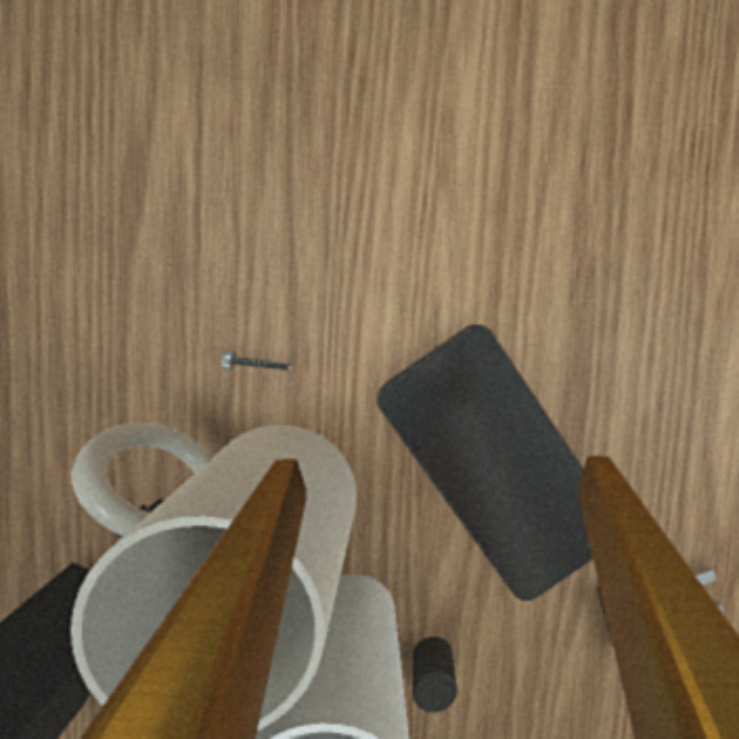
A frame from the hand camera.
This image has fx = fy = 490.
> 7 cm forward along the gripper axis — would that still leave it short of the phone seen at (493, 459)? Yes or no?
Yes.
> Is the bolt seen at (233, 361) on the left or right of the gripper as seen in the photo?
Left.
> Where is the mug seen at (176, 553) left-right relative to the gripper fingers, and how far?
Left: 12 cm.
